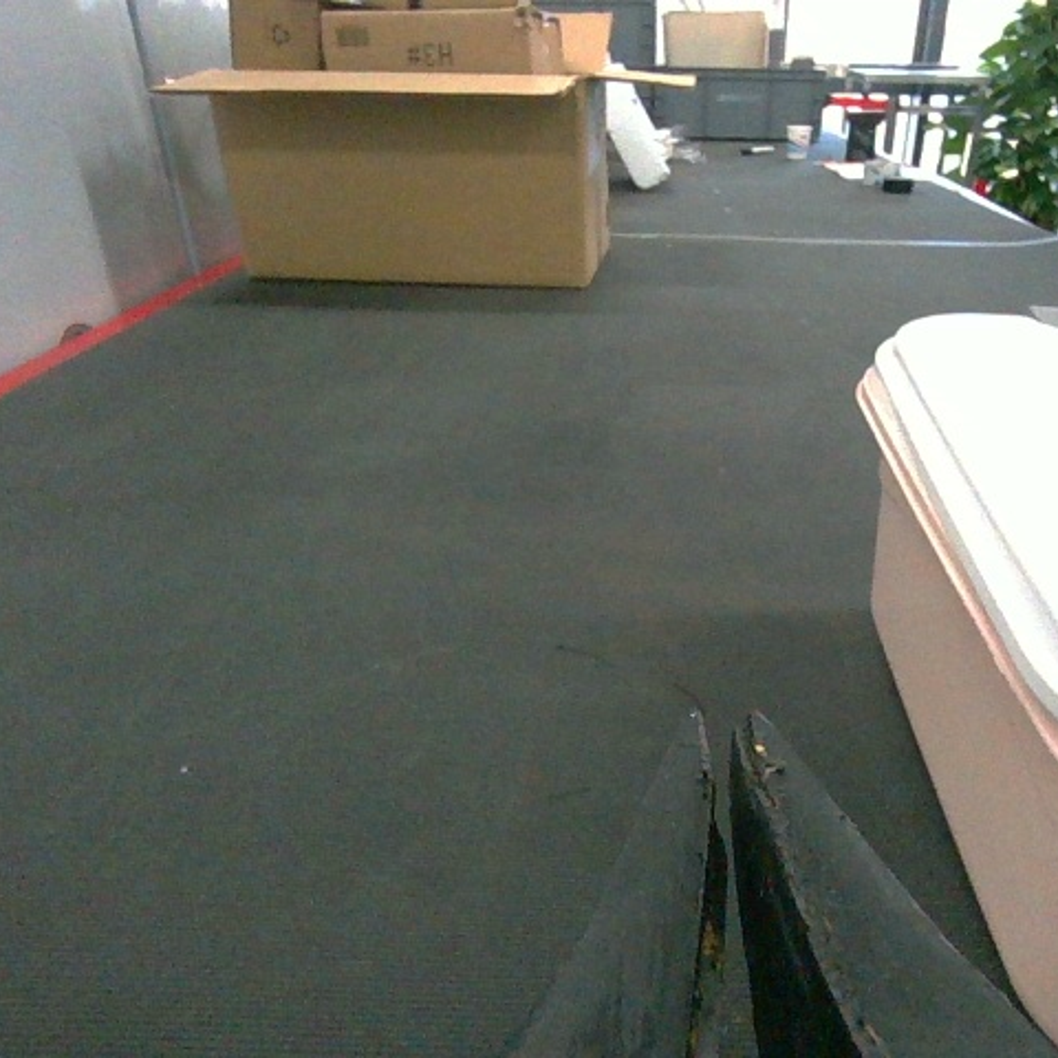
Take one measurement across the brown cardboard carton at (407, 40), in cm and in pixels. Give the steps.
True size ≈ 28.4 cm
Edge pixels: (322, 40), (558, 40)
Size in the image = 558 - 322 = 236 px
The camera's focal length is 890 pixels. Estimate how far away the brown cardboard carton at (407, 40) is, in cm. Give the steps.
Distance from the camera = focal length * true size / size in the image = 890 * 28.4 / 236 = 107.1 cm
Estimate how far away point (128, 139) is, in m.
1.08
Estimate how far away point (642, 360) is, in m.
0.91
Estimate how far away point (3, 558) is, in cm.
56.4
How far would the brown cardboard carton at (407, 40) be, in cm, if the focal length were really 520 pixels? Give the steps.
Distance from the camera = focal length * true size / size in the image = 520 * 28.4 / 236 = 62.6 cm
